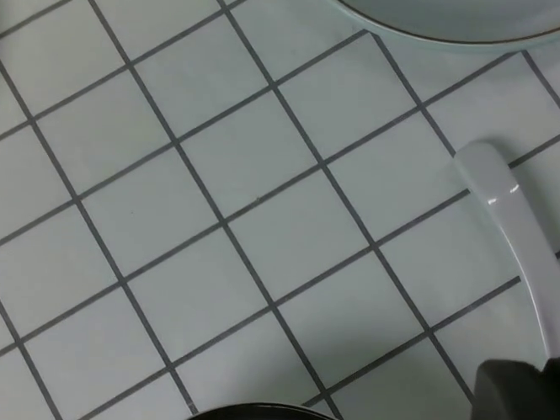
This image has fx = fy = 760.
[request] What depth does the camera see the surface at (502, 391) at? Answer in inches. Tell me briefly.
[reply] It's roughly 4.2 inches from the lens.
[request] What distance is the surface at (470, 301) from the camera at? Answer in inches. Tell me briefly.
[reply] I'd say 12.0 inches.
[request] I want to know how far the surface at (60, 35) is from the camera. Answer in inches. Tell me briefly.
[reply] Roughly 12.7 inches.
